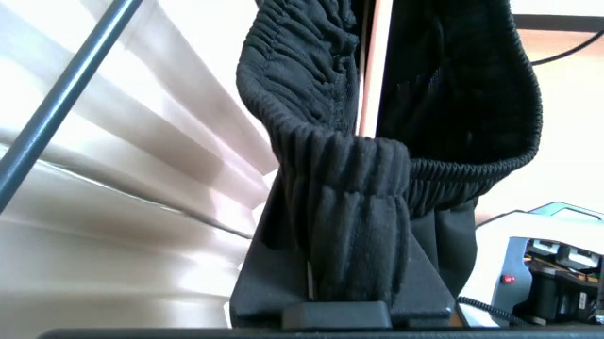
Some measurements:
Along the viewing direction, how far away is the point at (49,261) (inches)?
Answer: 24.4 inches.
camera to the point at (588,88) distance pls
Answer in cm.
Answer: 131.5 centimetres.
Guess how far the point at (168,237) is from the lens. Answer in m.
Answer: 0.937 metres.
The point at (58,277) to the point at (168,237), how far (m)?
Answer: 0.317 metres.
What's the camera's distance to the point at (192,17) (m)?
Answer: 0.807 metres.
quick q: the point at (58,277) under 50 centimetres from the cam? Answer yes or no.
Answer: No.
